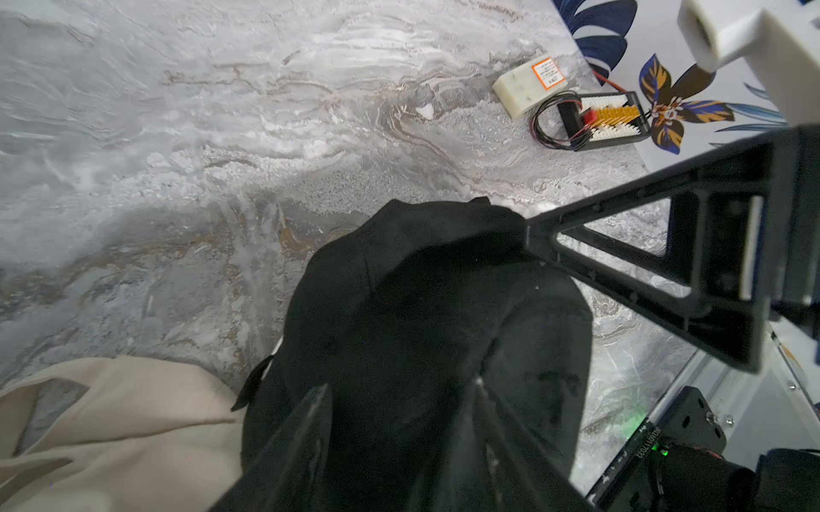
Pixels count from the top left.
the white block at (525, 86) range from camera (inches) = 14
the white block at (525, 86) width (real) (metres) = 0.05
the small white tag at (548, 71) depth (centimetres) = 37
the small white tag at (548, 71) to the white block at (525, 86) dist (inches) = 2
